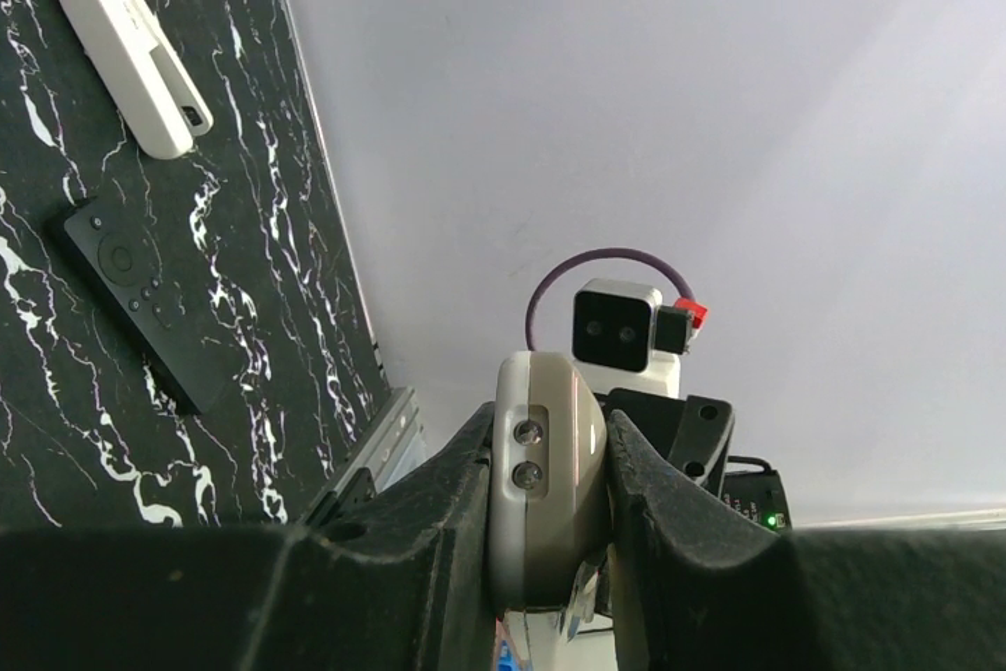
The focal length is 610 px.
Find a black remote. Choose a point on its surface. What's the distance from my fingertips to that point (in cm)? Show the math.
Where the fingertips would meet: at (553, 413), depth: about 14.9 cm
Black remote: at (98, 236), depth: about 34.1 cm
Forward = object depth - fingertip depth = 34.1 - 14.9 = 19.2 cm
Right of the fingertips: about -26.3 cm
Down from the fingertips: about -7.7 cm
Straight-line distance = sqrt(forward^2 + right^2 + down^2) = sqrt(19.2^2 + (-26.3)^2 + (-7.7)^2) = 33.5 cm
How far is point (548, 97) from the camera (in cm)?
69.4
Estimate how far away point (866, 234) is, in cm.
72.4
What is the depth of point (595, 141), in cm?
70.8
